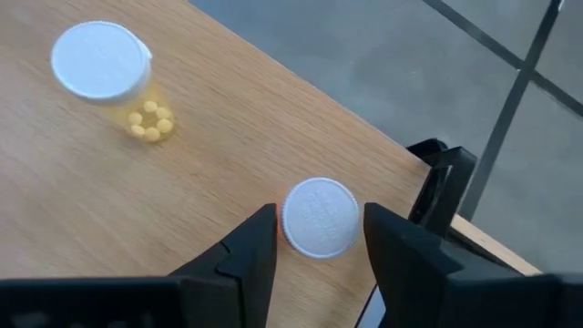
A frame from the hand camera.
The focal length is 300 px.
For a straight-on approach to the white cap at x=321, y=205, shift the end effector 0.3 cm to the left and 0.9 cm up.
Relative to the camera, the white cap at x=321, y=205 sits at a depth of 9.7 cm.
